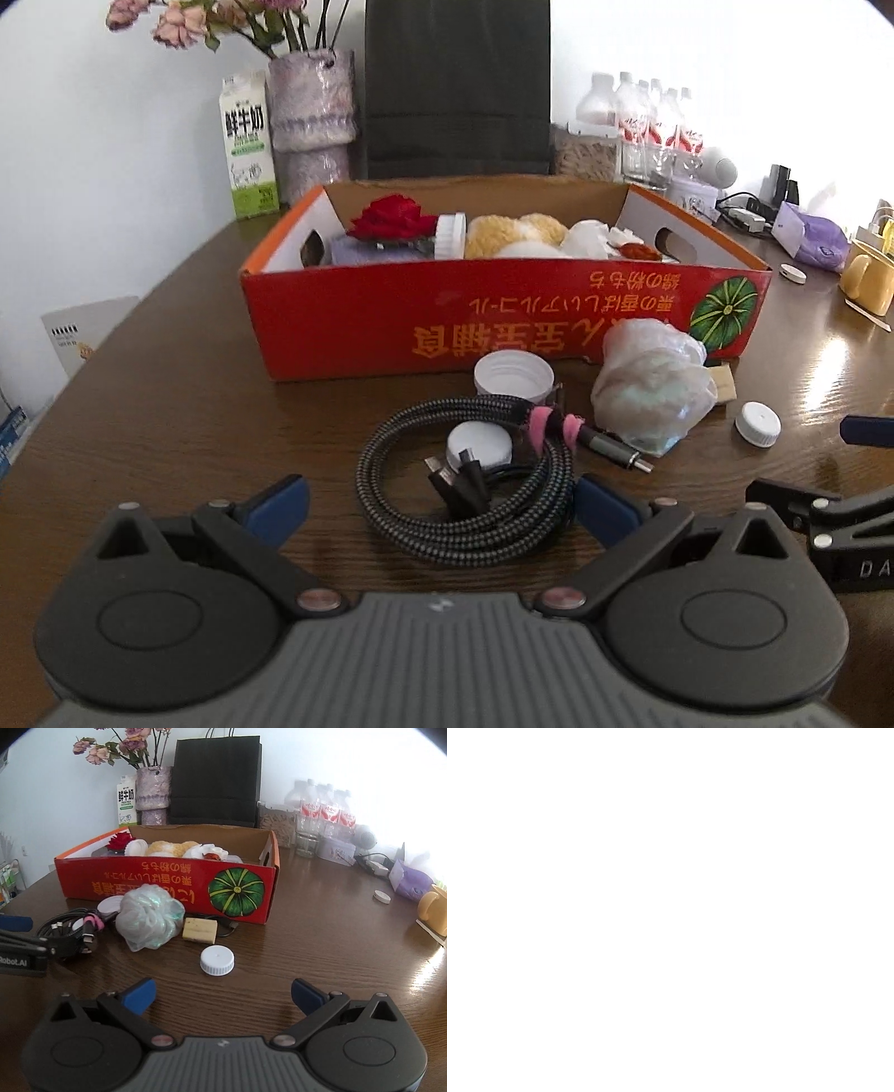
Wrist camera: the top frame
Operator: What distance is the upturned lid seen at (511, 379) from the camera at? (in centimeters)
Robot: 21.3
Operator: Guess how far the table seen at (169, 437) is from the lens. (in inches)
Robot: 8.0
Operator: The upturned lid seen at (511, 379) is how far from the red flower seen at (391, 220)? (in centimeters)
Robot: 13.5
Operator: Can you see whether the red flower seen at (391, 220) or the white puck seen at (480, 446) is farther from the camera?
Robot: red flower
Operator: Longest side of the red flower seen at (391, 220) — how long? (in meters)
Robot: 0.061
